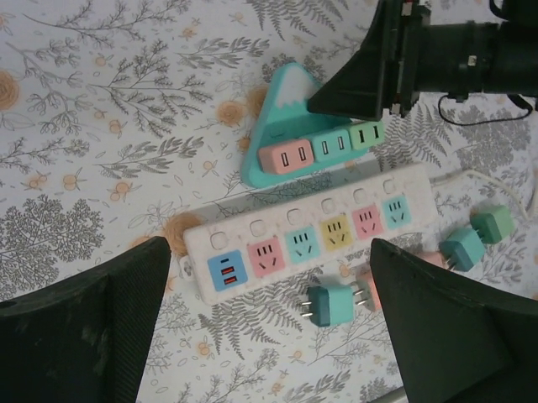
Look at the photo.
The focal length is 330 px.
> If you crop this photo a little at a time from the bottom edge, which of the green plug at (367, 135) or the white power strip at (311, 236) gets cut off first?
the white power strip
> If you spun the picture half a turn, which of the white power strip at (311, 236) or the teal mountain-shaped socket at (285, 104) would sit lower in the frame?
the teal mountain-shaped socket
